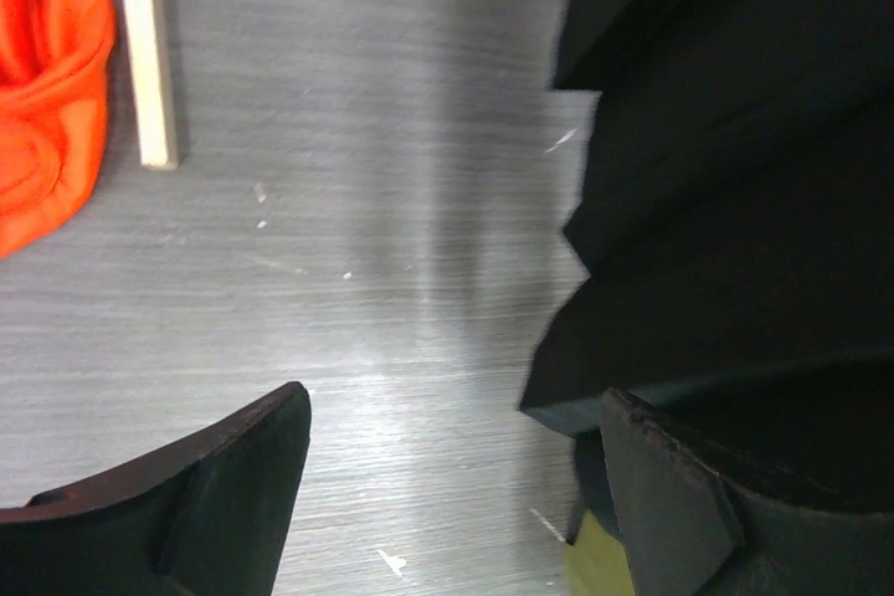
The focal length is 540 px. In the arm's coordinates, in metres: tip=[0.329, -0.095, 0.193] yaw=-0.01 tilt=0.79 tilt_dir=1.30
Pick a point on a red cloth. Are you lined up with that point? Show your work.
Red cloth: at (24, 49)
Spot straight below the gripper: (382, 295)
Offset right in the picture ≈ -0.165 m
Offset up in the picture ≈ 0.121 m
Picture right, in the arm's axes = (cos(yaw), sin(yaw)) = (cos(-0.01), sin(-0.01)) = (1.000, -0.010)
Picture up, in the arm's axes = (-sin(yaw), cos(yaw)) = (0.010, 1.000)
Move = offset right × picture right + offset up × picture up = -0.165 × (1.000, -0.010) + 0.121 × (0.010, 1.000) = (-0.164, 0.123) m
Target = tip + move = (0.329, -0.095) + (-0.164, 0.123) = (0.165, 0.028) m
Distance to move = √((-0.164)² + 0.123²) = 0.205 m
Lined up (within 0.02 m)? 0.205 ≥ 0.02, so no
